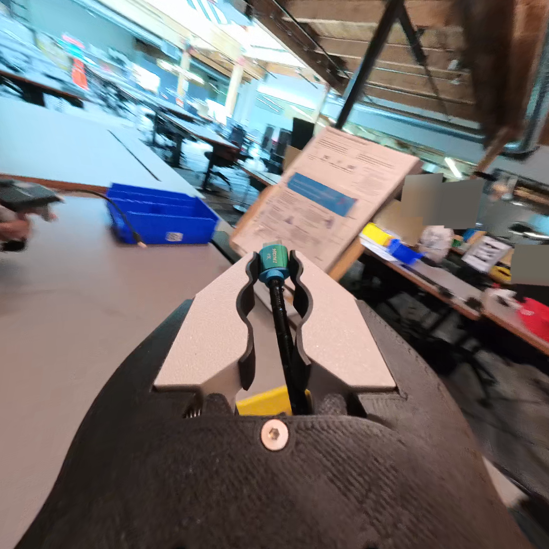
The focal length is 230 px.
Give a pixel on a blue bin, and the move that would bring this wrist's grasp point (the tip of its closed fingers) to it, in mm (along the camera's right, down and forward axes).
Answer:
(160,216), offset (-324, -149, 502)

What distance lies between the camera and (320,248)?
57.0 centimetres

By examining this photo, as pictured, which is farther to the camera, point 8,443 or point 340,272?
point 340,272

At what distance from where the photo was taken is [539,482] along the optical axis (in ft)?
4.676

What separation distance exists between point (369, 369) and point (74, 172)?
3.816ft

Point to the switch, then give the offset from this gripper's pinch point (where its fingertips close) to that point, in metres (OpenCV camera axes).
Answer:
(23,193), offset (-0.374, -0.107, 0.191)

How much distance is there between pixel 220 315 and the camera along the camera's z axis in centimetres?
8.6

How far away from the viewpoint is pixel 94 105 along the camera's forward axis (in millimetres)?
4685

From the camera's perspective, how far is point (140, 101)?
13.526 feet

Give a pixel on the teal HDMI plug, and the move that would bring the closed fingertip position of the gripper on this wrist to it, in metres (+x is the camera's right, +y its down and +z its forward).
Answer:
[271,261], offset (-0.002, 0.007, -0.015)

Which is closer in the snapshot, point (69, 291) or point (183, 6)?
point (69, 291)

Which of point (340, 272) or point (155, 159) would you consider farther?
point (155, 159)

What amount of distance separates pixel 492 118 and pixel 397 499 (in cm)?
655.6

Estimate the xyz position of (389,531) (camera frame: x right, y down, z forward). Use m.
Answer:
(0.019, 0.042, 0.038)

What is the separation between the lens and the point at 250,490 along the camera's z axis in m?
0.042

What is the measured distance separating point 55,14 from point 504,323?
25.497 feet

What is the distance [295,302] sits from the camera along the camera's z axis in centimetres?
11.3

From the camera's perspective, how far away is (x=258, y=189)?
2.489m

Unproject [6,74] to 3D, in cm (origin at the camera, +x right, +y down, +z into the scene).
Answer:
(-219.9, -164.1, 188.7)

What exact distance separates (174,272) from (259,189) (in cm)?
206.3
